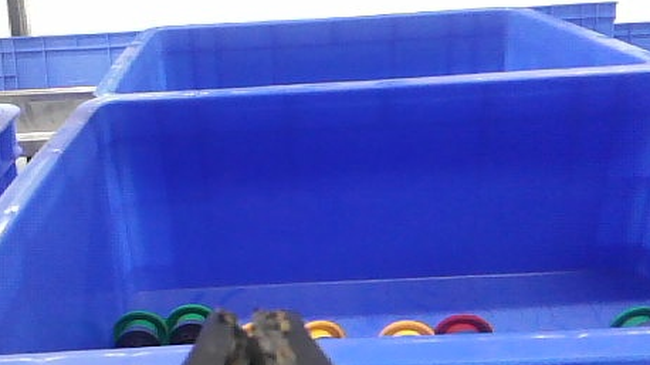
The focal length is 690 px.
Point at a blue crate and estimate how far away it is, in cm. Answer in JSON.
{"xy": [500, 40], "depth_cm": 79.5}
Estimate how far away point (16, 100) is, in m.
1.136
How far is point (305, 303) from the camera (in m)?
0.527
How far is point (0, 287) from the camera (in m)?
0.289
